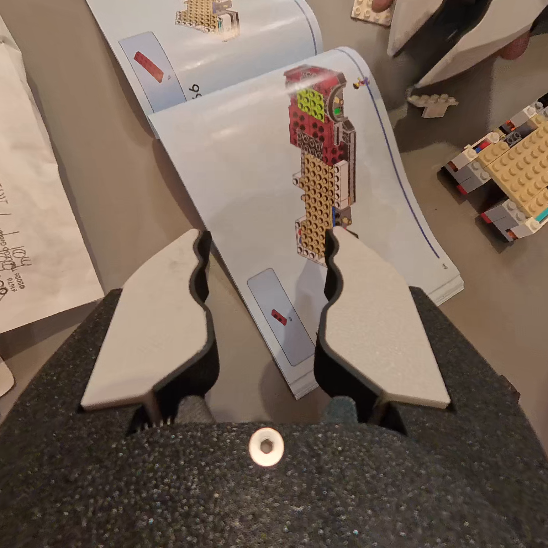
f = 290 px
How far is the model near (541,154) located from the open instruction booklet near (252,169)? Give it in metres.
~0.190m

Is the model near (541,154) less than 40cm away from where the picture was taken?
Yep

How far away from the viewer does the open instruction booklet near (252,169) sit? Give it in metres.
0.151m from the camera.

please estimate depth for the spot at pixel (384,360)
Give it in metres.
Depth: 0.071m.

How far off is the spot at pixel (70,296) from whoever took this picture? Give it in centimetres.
Its depth is about 13.6cm.

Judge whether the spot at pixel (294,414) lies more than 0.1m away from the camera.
Yep

